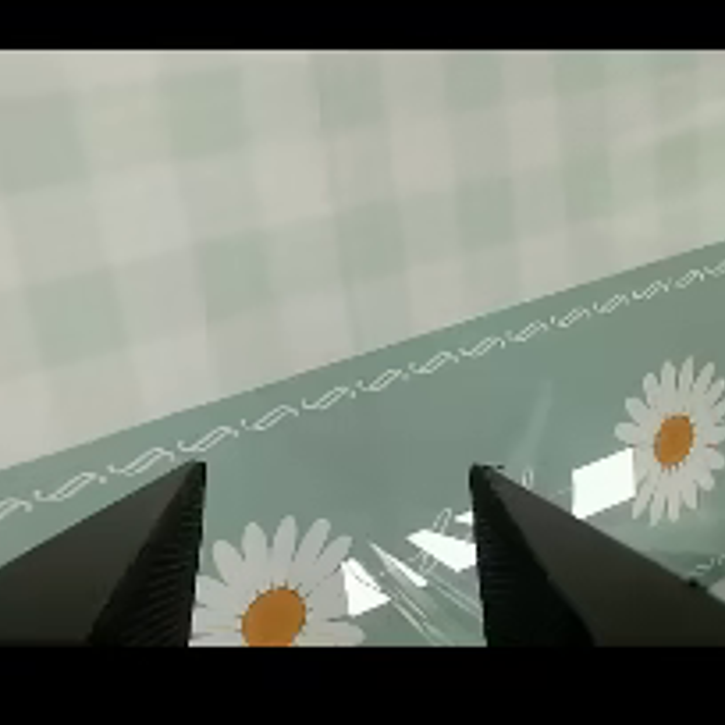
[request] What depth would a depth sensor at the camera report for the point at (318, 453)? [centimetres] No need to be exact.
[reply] 46 centimeters
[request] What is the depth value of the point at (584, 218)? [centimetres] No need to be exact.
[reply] 52 centimeters
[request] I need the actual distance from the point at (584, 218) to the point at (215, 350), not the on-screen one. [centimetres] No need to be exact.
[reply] 25 centimeters
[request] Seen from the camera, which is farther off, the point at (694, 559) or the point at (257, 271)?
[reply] the point at (694, 559)
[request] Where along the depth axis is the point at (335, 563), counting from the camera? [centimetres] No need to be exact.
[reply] 48 centimeters
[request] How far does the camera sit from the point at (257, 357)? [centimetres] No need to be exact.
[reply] 43 centimeters
